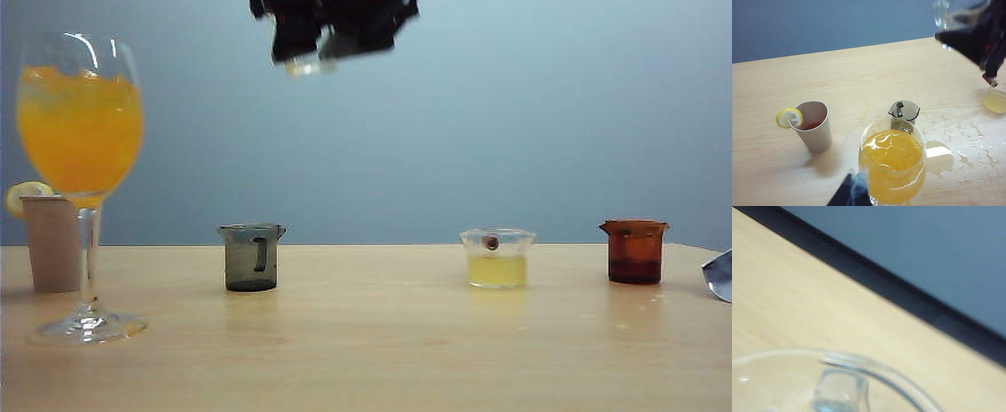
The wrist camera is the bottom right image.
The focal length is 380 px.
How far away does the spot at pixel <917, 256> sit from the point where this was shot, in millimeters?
1857 mm.
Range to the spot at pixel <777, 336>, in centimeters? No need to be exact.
47 cm.
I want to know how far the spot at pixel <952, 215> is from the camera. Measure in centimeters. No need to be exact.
166 cm.
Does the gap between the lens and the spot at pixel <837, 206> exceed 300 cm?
No.
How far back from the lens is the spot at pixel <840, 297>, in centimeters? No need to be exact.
56 cm.
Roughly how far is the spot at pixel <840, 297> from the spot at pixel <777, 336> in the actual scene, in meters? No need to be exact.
0.13 m.
